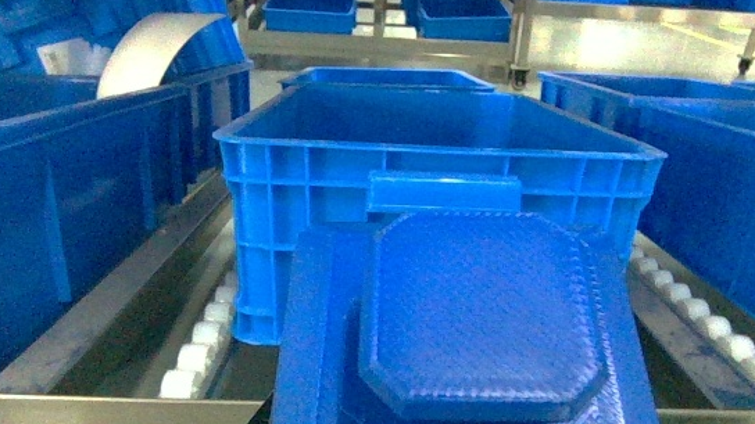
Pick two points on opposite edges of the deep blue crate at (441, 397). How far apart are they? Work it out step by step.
Physical size ≈ 4.3 cm
Edges: (275, 397), (651, 397)
Size in pixels = 651 - 275 = 376 px
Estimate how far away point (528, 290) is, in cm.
6.5
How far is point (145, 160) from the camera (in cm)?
62.5
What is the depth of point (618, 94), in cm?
80.4
